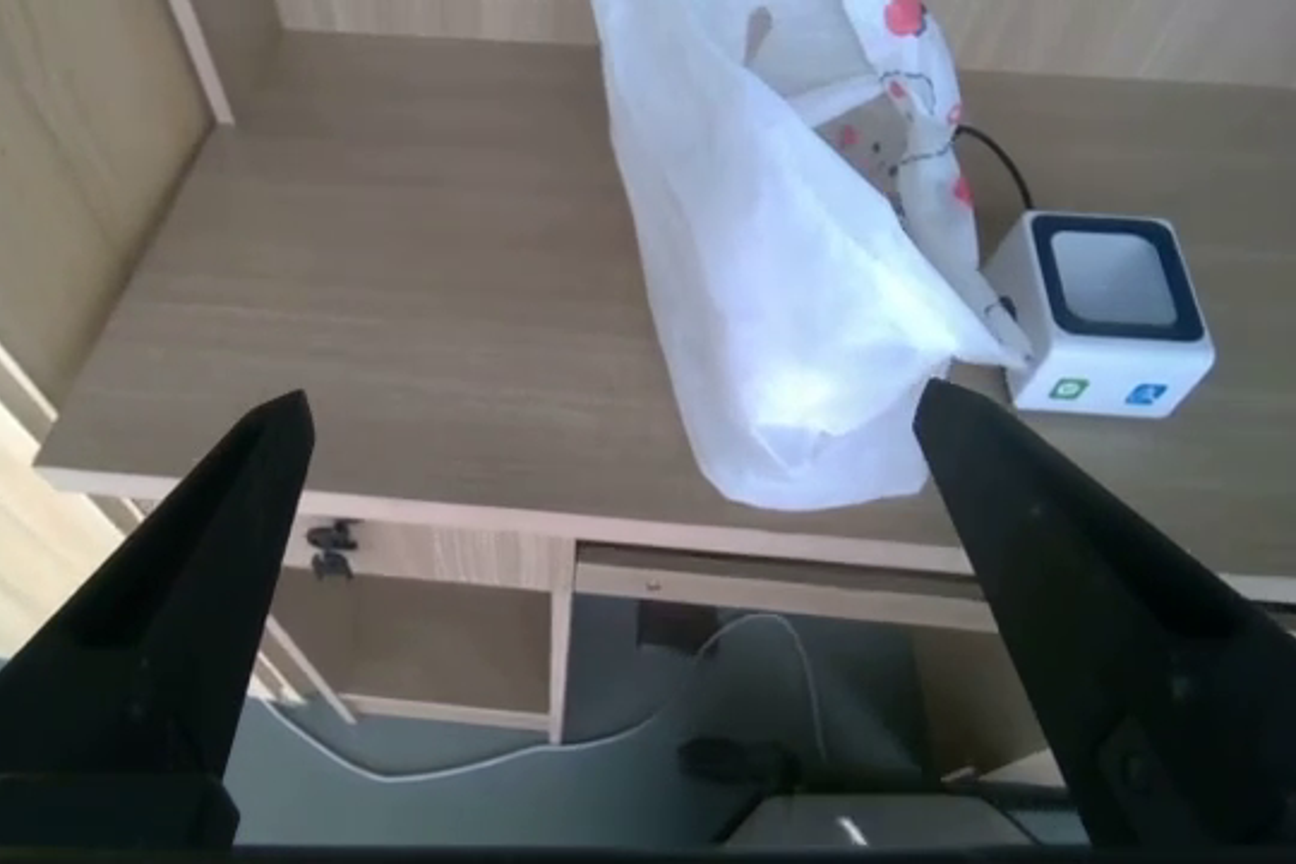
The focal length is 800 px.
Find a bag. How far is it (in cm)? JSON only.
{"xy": [802, 289], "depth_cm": 33.5}
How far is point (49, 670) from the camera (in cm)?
7.7
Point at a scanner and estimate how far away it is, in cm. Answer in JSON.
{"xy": [1114, 301], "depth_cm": 46.4}
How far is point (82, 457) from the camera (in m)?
0.462
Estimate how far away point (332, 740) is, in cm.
106.5
